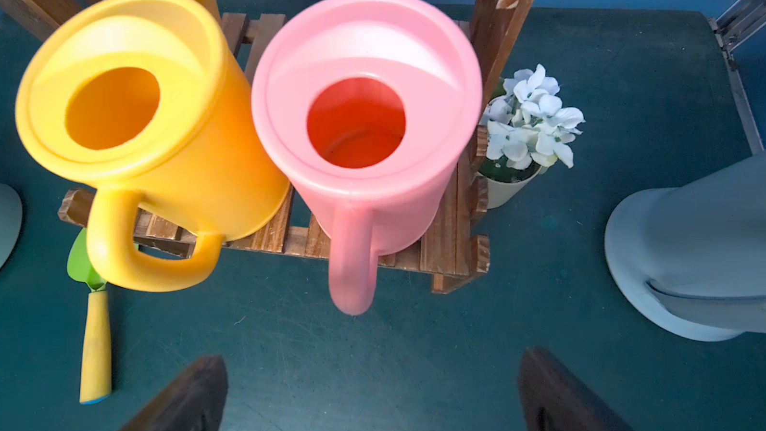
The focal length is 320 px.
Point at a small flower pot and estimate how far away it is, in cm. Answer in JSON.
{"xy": [530, 122], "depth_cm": 27.1}
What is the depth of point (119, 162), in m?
0.133
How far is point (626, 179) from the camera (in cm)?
38.8
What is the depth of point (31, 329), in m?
0.378
